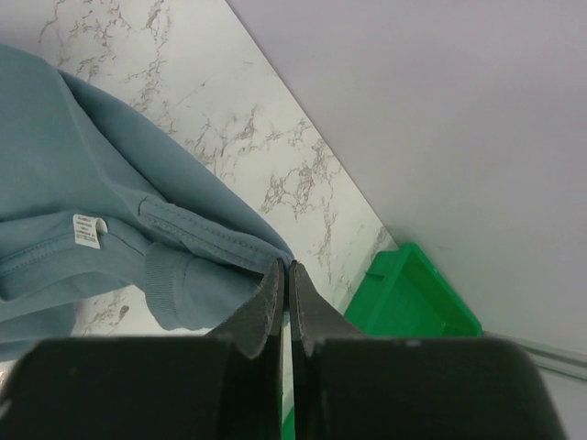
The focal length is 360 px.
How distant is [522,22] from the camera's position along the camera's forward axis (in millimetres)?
258

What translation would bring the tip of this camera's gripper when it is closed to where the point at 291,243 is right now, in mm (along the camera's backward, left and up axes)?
(-309, -1, -8)

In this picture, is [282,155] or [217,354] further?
[282,155]

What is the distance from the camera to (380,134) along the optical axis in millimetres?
422

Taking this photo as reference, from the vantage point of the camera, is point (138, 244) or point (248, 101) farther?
point (248, 101)

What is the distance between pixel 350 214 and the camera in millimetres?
516

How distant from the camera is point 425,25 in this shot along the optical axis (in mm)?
300

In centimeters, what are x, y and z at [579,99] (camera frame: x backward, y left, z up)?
(-27.1, -21.9, 9.3)

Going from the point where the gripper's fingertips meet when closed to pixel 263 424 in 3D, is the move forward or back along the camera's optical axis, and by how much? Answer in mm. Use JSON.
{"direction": "back", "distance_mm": 85}

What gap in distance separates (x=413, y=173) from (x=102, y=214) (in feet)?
1.124

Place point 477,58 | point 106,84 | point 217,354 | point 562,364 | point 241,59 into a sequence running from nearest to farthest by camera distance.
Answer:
point 217,354, point 477,58, point 106,84, point 241,59, point 562,364

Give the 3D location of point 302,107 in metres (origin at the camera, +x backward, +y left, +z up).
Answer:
(-0.471, -0.014, 0.149)

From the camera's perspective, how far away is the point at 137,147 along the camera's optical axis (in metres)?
0.215

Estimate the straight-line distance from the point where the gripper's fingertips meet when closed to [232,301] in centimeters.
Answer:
4.3

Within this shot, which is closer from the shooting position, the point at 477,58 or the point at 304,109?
the point at 477,58

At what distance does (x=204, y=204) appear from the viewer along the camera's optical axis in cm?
19.3

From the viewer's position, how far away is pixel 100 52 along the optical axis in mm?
339

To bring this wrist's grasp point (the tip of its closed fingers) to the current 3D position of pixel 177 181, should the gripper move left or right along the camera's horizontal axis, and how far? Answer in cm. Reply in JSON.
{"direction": "left", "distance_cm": 6.2}

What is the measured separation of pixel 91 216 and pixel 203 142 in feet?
0.613

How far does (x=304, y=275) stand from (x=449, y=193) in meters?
0.352

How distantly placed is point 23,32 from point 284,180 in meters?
0.289

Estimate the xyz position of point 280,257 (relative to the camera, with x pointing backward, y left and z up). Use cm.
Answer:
(-15.3, 0.5, -1.5)

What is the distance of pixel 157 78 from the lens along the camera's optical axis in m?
0.368

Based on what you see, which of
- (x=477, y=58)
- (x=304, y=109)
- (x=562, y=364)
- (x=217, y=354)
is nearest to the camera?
(x=217, y=354)

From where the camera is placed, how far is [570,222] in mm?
351

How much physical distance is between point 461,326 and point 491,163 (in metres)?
0.356

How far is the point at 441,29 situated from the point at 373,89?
0.095 m
